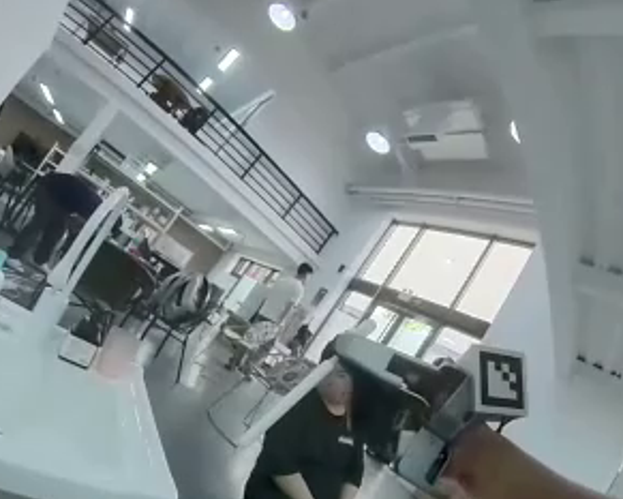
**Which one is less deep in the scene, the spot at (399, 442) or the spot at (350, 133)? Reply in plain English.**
Closer: the spot at (399, 442)

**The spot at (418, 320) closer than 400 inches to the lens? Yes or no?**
Yes

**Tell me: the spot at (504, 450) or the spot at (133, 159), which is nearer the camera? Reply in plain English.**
That would be the spot at (504, 450).

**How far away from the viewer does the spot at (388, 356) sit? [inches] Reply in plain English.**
Maybe 10.9 inches.

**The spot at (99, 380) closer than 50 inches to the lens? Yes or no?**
Yes

